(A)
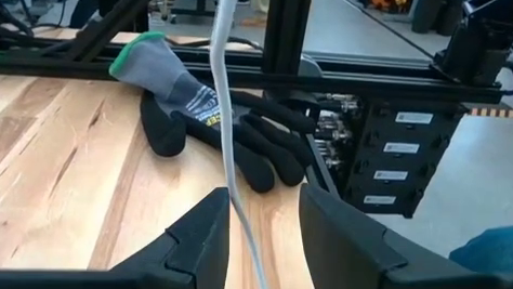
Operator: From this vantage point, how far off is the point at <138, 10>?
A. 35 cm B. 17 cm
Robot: A. 35 cm
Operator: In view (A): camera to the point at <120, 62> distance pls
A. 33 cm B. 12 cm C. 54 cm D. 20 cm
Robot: A. 33 cm
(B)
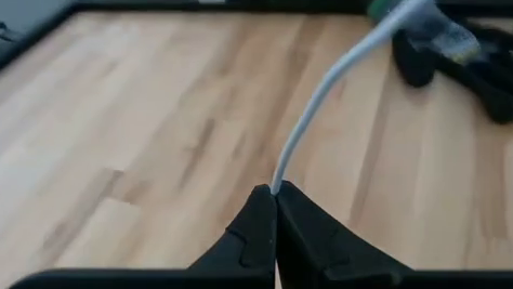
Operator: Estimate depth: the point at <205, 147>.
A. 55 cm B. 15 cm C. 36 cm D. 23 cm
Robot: C. 36 cm
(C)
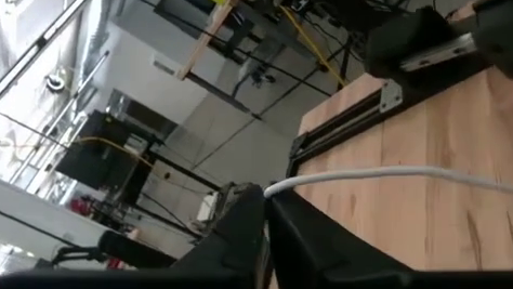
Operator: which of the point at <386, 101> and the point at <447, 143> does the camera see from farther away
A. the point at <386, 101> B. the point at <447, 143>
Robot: A. the point at <386, 101>
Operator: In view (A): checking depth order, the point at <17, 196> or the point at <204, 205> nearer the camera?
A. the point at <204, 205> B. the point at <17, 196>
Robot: A. the point at <204, 205>
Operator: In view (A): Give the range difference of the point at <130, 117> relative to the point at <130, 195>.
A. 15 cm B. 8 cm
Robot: B. 8 cm
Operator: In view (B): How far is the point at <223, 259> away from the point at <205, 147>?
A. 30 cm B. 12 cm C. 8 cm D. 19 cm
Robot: A. 30 cm
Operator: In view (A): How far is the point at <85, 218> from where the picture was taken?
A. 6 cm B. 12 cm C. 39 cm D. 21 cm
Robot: D. 21 cm
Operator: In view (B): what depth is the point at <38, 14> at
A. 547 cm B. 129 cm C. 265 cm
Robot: C. 265 cm
